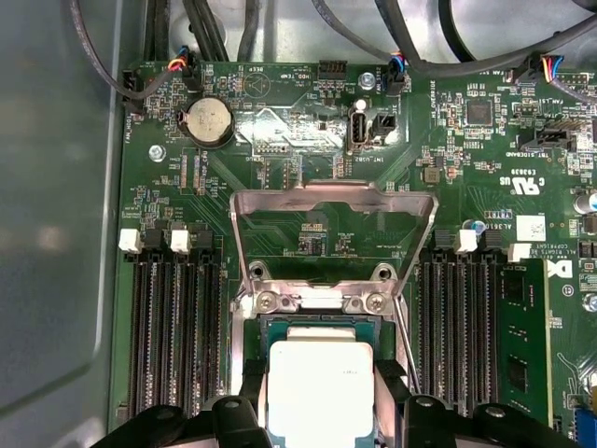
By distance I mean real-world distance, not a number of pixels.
1. Checking: how far is the spot at pixel (520, 282) from the spot at pixel (324, 403)? Reply in plain English.
Just about 9.1 cm.
2. Checking: how far is the spot at pixel (395, 287) from the spot at pixel (561, 135)? Reply in plain English.
Just about 9.8 cm.
3. Checking: how far is the spot at pixel (378, 25) from the spot at pixel (198, 20)? Reply in plain English.
Just about 9.0 cm.
4. which is deeper the spot at pixel (378, 25) or the spot at pixel (520, 282)
Reply in plain English.
The spot at pixel (378, 25) is deeper.
5. how far away is the spot at pixel (198, 20) from the camera in this shot
Reply in plain English.
18.0 cm or so.
